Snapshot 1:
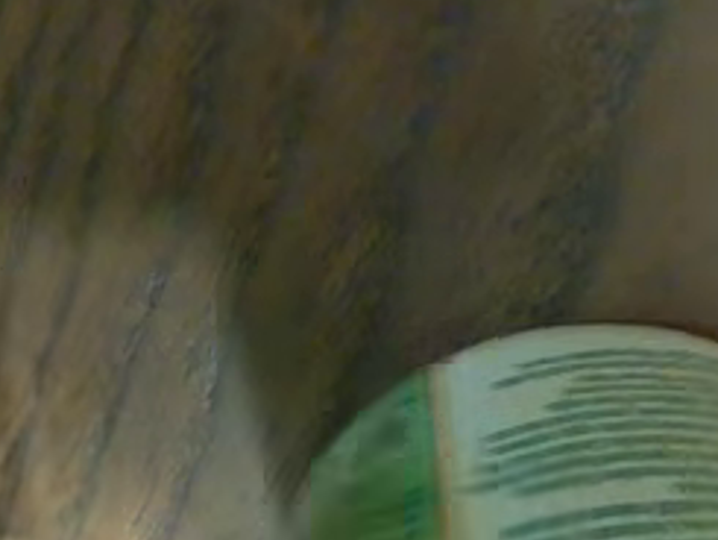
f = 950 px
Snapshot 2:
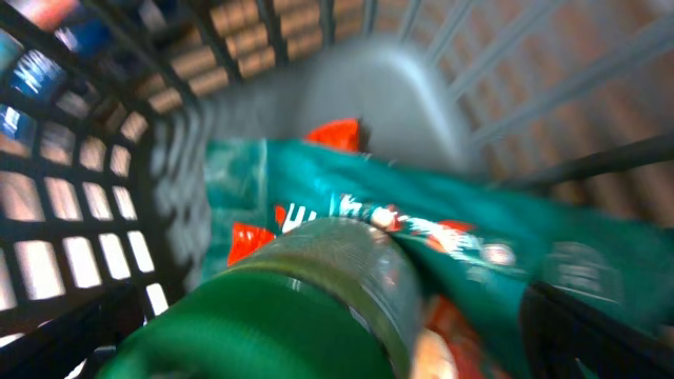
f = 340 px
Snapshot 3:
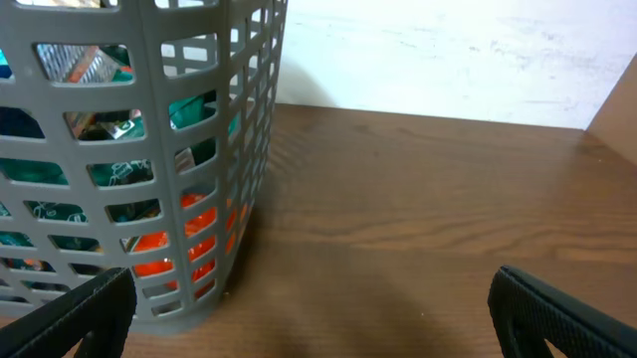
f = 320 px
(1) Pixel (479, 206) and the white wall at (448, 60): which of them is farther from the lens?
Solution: white wall at (448, 60)
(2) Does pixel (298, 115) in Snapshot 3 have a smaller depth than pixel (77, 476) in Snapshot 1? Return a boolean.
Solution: False
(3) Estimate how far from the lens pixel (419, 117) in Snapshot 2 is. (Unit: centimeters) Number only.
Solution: 25.6
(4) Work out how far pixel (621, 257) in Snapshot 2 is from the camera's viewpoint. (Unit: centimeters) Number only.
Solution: 12.0
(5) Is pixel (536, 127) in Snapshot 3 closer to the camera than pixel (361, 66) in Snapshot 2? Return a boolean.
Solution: False
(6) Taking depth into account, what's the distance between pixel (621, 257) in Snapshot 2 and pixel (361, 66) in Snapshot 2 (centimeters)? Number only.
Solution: 19.8
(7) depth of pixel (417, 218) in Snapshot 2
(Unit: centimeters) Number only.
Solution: 14.0
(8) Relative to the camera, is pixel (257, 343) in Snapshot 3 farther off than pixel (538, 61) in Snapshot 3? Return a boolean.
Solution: False
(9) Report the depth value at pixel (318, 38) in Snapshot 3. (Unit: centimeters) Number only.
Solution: 55.0
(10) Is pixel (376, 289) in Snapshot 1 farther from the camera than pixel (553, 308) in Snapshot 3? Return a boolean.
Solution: True
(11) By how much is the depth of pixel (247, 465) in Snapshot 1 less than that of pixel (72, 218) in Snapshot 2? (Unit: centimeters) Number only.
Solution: 7.3
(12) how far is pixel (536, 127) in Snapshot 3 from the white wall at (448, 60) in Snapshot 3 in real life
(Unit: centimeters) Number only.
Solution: 23.5
